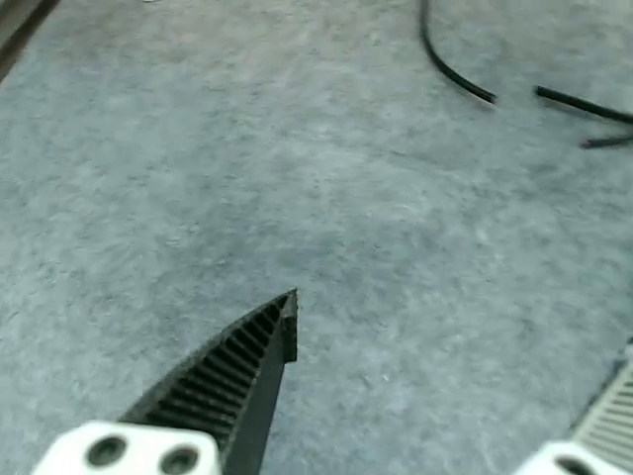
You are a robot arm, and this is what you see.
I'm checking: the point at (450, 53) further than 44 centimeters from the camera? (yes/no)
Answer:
No
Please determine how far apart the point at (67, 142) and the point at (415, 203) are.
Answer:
25.3 centimeters
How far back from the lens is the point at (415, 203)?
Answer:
23.2 centimeters
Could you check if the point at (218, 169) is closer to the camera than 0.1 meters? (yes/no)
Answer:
No
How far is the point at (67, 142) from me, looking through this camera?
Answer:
32.3 centimeters
